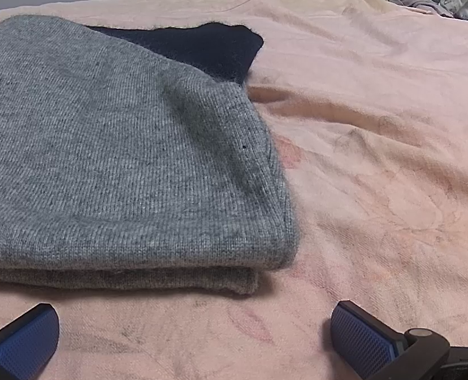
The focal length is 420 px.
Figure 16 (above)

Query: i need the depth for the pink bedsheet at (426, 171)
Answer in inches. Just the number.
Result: 8.6
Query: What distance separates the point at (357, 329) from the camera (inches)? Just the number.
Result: 4.6
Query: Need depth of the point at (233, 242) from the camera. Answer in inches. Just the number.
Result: 5.6
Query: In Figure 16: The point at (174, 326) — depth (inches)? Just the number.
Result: 5.5
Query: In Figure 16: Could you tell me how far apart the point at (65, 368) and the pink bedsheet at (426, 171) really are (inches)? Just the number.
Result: 8.0
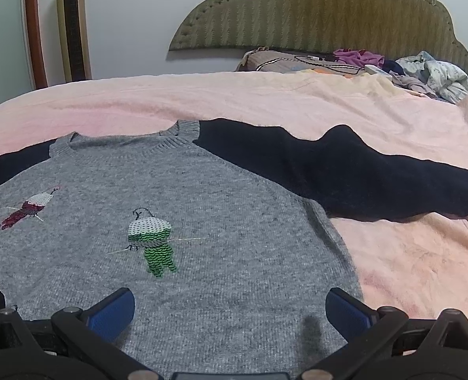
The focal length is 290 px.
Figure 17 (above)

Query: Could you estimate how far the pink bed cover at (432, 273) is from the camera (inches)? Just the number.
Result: 7.2
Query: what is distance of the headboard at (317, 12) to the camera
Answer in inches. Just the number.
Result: 51.6
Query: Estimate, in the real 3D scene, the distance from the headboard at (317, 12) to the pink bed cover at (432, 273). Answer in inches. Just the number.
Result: 60.5
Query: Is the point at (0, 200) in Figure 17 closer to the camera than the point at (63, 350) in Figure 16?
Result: No.
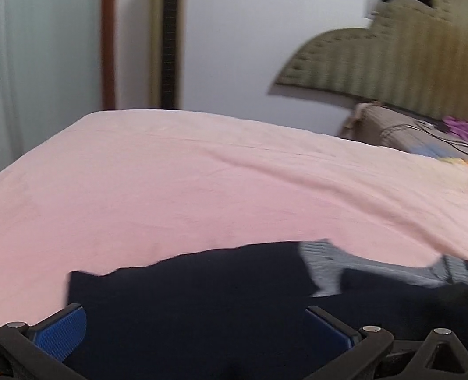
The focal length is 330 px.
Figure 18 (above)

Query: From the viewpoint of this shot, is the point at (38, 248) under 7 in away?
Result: No.
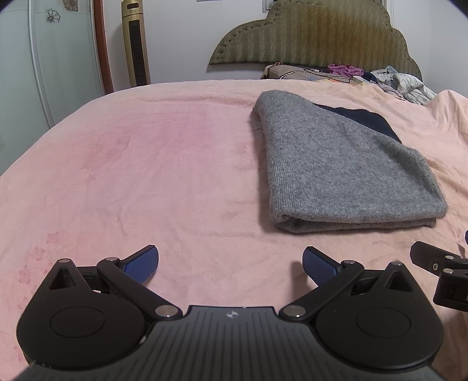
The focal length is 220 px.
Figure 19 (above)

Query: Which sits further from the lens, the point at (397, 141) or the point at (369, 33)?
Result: point at (369, 33)
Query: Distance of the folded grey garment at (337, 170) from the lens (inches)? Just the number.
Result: 8.1
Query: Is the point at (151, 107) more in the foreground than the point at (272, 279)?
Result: No.
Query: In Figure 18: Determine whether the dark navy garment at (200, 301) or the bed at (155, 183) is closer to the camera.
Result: dark navy garment
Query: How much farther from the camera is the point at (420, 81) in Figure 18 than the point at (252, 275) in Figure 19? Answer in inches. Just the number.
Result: 45.1
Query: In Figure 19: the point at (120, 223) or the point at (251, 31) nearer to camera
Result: point at (120, 223)
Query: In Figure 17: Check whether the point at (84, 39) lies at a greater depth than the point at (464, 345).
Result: Yes.
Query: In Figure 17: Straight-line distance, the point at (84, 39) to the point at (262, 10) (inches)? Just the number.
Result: 33.8
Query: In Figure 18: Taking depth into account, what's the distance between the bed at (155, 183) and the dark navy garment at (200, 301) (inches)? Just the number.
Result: 7.4
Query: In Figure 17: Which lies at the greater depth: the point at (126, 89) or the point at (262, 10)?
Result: point at (262, 10)
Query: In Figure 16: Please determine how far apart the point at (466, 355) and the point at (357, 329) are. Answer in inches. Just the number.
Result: 1.5
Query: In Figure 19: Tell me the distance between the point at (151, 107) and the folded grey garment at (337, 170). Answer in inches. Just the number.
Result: 16.3
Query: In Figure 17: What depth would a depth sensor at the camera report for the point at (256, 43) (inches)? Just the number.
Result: 54.4
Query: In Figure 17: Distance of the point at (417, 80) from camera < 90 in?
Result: Yes.
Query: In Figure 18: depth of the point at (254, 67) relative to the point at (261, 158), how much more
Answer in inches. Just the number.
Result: 33.8
